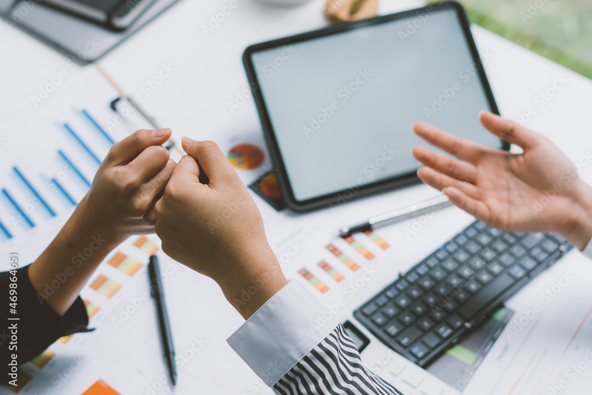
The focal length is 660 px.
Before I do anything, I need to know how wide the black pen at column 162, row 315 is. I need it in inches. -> 0.4 inches.
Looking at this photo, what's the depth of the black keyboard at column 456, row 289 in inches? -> 26.1 inches.
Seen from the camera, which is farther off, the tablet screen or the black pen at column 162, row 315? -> The tablet screen.
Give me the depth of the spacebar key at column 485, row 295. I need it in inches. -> 25.9 inches.
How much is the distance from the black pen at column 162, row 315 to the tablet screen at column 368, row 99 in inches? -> 12.7 inches.
